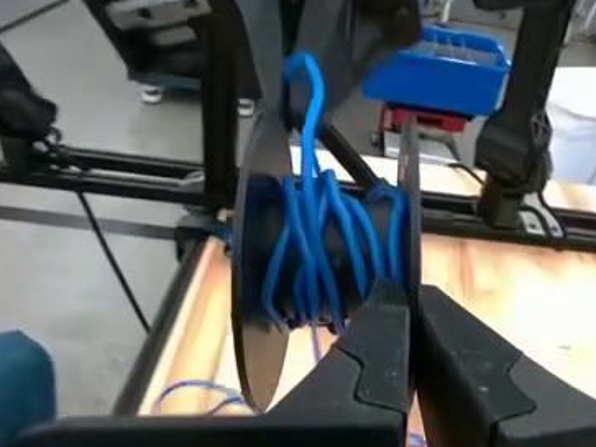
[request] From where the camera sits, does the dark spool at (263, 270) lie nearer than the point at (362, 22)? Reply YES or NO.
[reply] YES
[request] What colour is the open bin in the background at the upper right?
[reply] Bright blue
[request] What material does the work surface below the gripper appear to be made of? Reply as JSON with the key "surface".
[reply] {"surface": "light wood"}
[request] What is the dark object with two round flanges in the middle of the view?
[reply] It is a spool with cord wound around it.
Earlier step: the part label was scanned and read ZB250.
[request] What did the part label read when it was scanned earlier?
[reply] The part label read ZB250.
